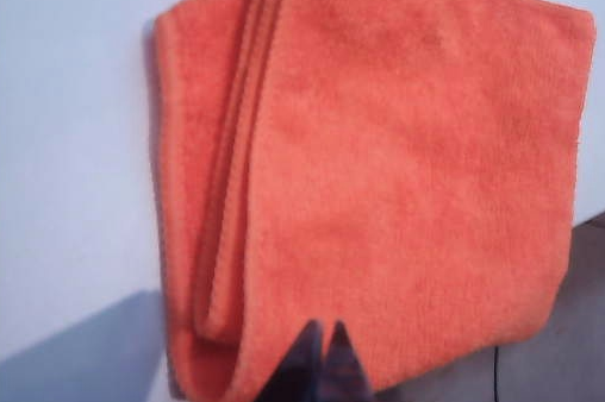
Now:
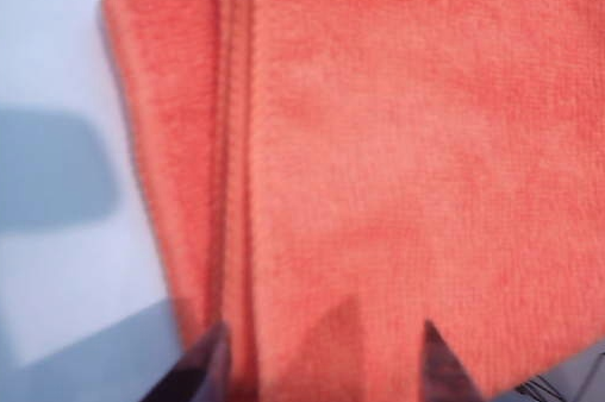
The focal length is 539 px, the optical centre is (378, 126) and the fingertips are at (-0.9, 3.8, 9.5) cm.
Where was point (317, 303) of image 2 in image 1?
[288, 274]
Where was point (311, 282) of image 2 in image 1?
[286, 257]
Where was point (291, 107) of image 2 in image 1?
[284, 125]
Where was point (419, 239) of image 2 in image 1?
[363, 243]
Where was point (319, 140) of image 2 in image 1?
[300, 154]
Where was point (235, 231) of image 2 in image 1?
[232, 211]
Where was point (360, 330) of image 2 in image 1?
[314, 304]
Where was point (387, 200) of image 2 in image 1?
[344, 208]
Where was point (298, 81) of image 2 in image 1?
[291, 106]
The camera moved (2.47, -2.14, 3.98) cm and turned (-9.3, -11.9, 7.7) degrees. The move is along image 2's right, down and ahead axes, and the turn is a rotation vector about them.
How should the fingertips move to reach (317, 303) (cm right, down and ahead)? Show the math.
Same point in image 1: (288, 274)
Lens distortion: small
Without the rotation = (288, 274) rotated by (9.3, 11.9, -7.7) degrees = (416, 185)
Disparity in y = 185 - 303 = -118 px
Pixels from centre = 185 - 126 = 59 px
Depth = (focal length * move down - pixels from centre * move ahead) / disparity = (539 * (-2.14) - 59 * 3.98) / (-118) = (-1153.46 - 234.82) / (-118) = -1388.28 / (-118) = 11.8 cm
Right of the camera = (x - centre x) * depth / focal length = (317 - 378) * 11.8 / 539 = -1.3 cm
Down from the camera = (y - centre y) * depth / focal length = (303 - 126) * 11.8 / 539 = 3.9 cm
From the fingertips = (right, down, depth) - fingertips = (-1.3, 3.9, 11.8) - (-0.9, 3.8, 9.5) = (-0.4, 0.1, 2.3) cm
Between the fingers? no
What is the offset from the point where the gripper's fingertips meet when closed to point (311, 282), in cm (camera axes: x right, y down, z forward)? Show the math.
Same point in image 1: (286, 257)
Lens distortion: small
Without the rotation = (286, 257) rotated by (9.3, 11.9, -7.7) degrees = (412, 169)
Disparity in y = 169 - 282 = -113 px
Pixels from centre = 169 - 126 = 43 px
Depth = (focal length * move down - pixels from centre * move ahead) / disparity = (539 * (-2.14) - 43 * 3.98) / (-113) = (-1153.46 - 171.14) / (-113) = -1324.6 / (-113) = 11.7 cm
Right of the camera = (x - centre x) * depth / focal length = (311 - 378) * 11.7 / 539 = -1.5 cm
Down from the camera = (y - centre y) * depth / focal length = (282 - 126) * 11.7 / 539 = 3.4 cm
From the fingertips = (right, down, depth) - fingertips = (-1.5, 3.4, 11.7) - (-0.9, 3.8, 9.5) = (-0.6, -0.4, 2.2) cm
Between the fingers? no
